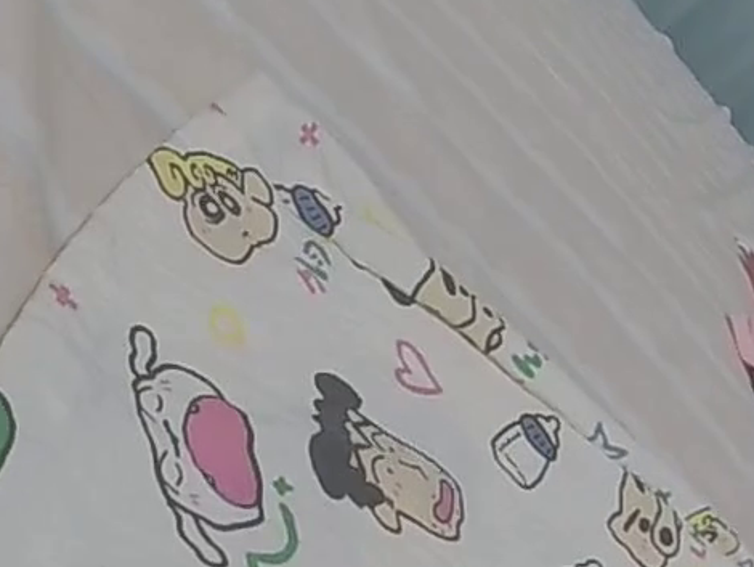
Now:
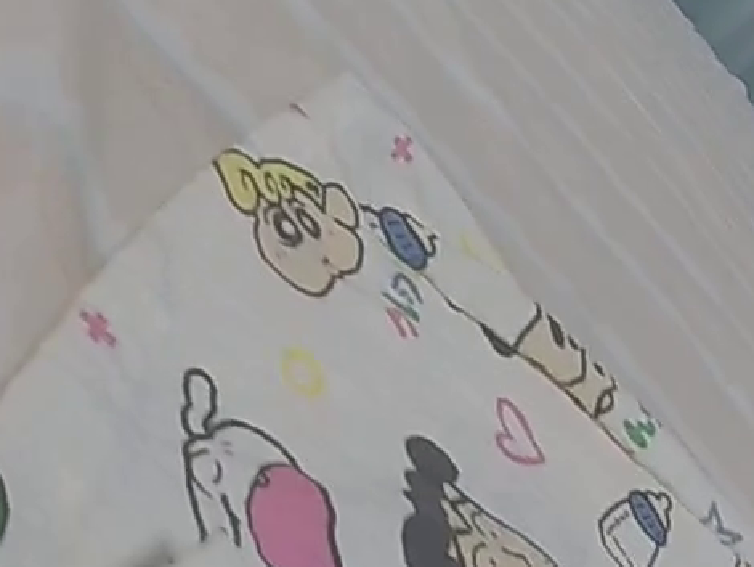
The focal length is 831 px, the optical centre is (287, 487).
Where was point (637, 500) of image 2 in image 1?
[528, 422]
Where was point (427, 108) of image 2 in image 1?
[338, 92]
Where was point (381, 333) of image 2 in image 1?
[293, 290]
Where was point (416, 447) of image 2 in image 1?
[324, 381]
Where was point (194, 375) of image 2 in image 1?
[138, 330]
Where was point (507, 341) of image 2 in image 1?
[405, 292]
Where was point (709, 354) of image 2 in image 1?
[611, 297]
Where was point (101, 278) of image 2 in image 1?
[63, 257]
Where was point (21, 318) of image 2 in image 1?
[4, 294]
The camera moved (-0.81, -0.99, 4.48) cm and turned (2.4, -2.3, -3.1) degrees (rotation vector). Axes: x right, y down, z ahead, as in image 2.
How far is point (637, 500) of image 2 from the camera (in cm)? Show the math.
In image 1: (528, 422)
Lens distortion: too large to triangulate
Depth: about 24.4 cm
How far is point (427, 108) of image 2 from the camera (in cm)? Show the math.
In image 1: (338, 92)
Lens distortion: too large to triangulate
Depth: about 28.6 cm
